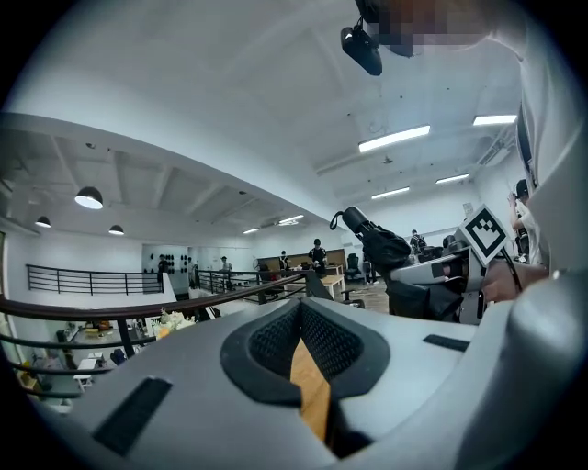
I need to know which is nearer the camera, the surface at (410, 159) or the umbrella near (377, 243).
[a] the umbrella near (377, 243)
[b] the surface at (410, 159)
[a] the umbrella near (377, 243)

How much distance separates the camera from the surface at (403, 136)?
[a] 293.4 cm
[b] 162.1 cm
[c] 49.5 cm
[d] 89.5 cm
[b] 162.1 cm

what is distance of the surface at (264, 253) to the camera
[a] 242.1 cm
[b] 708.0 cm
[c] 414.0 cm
[b] 708.0 cm

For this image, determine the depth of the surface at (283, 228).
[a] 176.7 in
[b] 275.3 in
[b] 275.3 in

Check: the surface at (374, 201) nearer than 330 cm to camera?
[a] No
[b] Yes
[a] No

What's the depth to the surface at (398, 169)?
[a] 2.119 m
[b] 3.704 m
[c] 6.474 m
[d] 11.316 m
[b] 3.704 m

